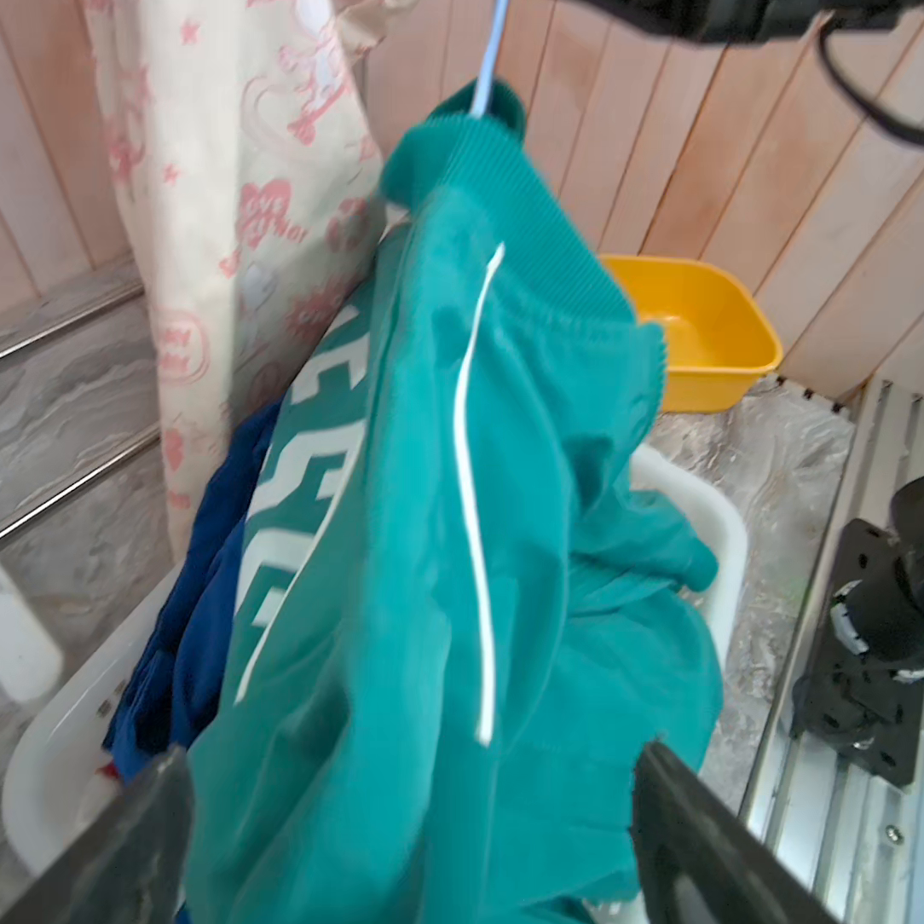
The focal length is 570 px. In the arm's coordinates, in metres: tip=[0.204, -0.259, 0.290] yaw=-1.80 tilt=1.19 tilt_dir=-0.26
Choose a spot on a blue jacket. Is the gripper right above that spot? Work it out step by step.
Blue jacket: at (208, 632)
Where the gripper would land: (374, 915)
Gap right in the picture: about -0.082 m
Gap up in the picture: about 0.088 m
Picture right, in the arm's axes = (cos(yaw), sin(yaw)) = (cos(-1.80), sin(-1.80)) = (-0.227, -0.974)
Picture up, in the arm's axes = (-sin(yaw), cos(yaw)) = (0.974, -0.227)
Move = gap right * picture right + gap up * picture up = -0.082 * (-0.227, -0.974) + 0.088 * (0.974, -0.227) = (0.104, 0.060) m
Goal = tip + move = (0.204, -0.259) + (0.104, 0.060) = (0.308, -0.199) m
Length of the move = sqrt(0.104^2 + 0.060^2) = 0.120 m
Lined up (within 0.02 m)? 0.120 >= 0.02, so no
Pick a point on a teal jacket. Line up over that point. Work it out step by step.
Teal jacket: at (403, 499)
Where the gripper would land: (374, 915)
Gap right in the picture: about -0.001 m
Gap up in the picture: about 0.054 m
Picture right, in the arm's axes = (cos(yaw), sin(yaw)) = (cos(-1.80), sin(-1.80)) = (-0.227, -0.974)
Picture up, in the arm's axes = (-sin(yaw), cos(yaw)) = (0.974, -0.227)
Move = gap right * picture right + gap up * picture up = -0.001 * (-0.227, -0.974) + 0.054 * (0.974, -0.227) = (0.053, -0.011) m
Goal = tip + move = (0.204, -0.259) + (0.053, -0.011) = (0.257, -0.270) m
Length of the move = sqrt(0.053^2 + (-0.011)^2) = 0.054 m
Lined up before moving (within 0.02 m)? 0.054 >= 0.02, so no
